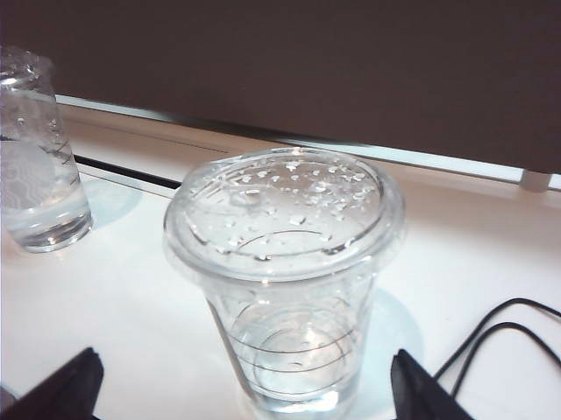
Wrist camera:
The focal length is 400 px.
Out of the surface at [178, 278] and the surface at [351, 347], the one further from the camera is the surface at [178, 278].
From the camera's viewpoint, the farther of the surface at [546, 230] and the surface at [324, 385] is the surface at [546, 230].
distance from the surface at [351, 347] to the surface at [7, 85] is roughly 0.29 m
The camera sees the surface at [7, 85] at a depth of 0.27 m.
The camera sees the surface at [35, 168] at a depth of 0.31 m.
